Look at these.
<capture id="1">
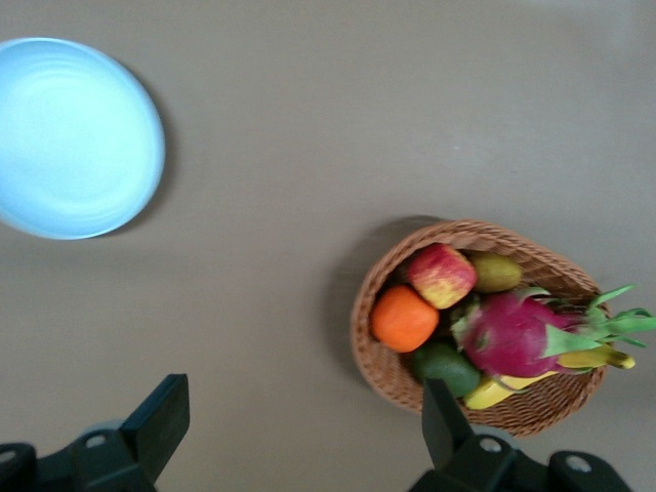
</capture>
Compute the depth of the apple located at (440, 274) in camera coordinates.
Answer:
16.8 inches.
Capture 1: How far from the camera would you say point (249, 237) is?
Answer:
18.5 inches.
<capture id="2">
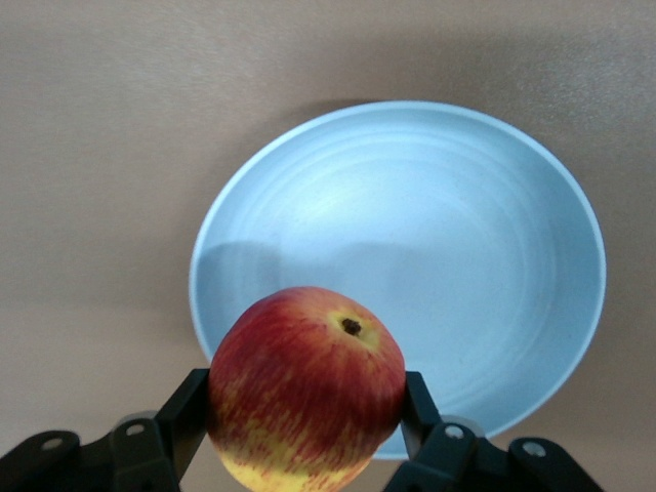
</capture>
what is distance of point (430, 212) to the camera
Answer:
7.5 inches.
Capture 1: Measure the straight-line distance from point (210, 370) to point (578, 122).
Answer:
22.0 inches.
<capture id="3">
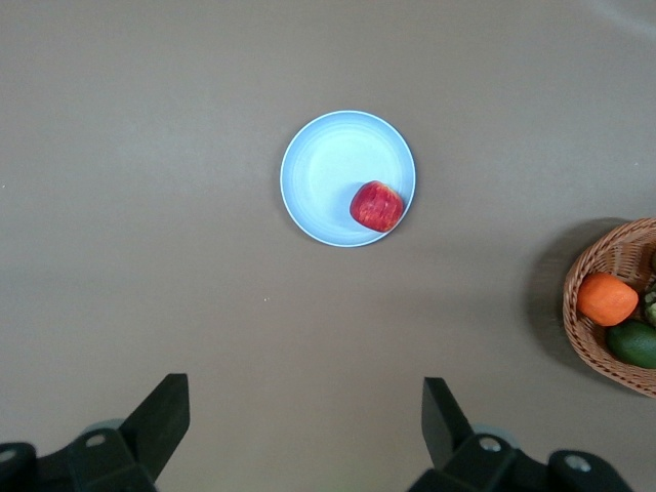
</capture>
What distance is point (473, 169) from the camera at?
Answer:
23.7 inches.
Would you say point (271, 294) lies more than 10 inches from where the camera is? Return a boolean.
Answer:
True
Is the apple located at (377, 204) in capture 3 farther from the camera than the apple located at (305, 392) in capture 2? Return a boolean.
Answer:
True
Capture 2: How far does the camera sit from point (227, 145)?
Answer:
7.5 inches.
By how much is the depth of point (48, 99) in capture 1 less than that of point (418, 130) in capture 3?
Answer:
7.5 inches.
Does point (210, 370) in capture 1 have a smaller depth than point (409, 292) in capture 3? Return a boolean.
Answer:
True
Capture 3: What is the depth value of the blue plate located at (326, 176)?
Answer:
23.7 inches.
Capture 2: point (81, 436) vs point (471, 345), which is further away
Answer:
Point (81, 436).
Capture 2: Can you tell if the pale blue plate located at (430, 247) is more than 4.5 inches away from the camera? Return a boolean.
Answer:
True
